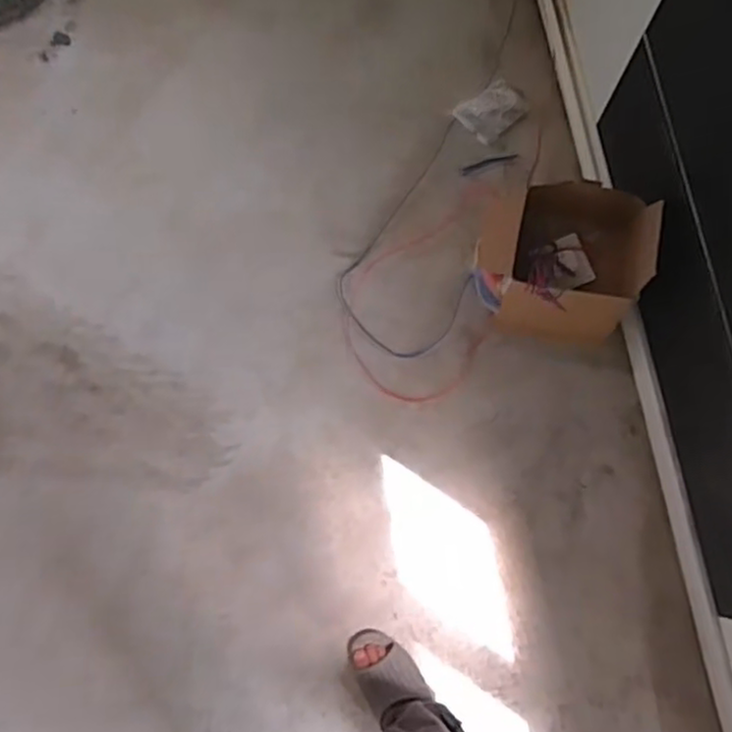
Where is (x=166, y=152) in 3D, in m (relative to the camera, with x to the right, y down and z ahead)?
(-0.359, -0.382, 1.322)

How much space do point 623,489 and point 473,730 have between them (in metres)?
0.45

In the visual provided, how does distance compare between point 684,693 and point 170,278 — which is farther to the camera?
point 170,278

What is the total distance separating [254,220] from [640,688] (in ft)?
3.31

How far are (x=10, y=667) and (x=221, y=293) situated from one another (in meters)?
0.70

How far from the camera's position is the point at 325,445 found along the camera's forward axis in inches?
47.47

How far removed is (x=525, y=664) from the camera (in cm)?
112.4

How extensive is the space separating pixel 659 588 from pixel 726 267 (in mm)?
537

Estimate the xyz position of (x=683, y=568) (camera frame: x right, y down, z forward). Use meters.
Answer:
(0.511, 0.327, 1.139)

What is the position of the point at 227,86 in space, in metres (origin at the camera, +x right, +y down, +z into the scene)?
(-0.251, -0.505, 1.337)

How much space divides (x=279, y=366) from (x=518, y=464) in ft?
1.43

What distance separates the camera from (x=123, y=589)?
45.65 inches

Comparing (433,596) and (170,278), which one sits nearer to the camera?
(433,596)

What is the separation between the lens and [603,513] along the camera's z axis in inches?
45.93

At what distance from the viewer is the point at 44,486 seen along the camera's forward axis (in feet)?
3.94

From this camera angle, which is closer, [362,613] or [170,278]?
[362,613]

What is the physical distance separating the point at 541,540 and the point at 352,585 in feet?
1.04

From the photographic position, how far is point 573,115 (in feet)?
4.17

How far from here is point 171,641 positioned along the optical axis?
1138mm

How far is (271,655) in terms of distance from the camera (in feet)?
3.73

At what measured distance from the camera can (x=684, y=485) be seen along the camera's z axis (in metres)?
1.12
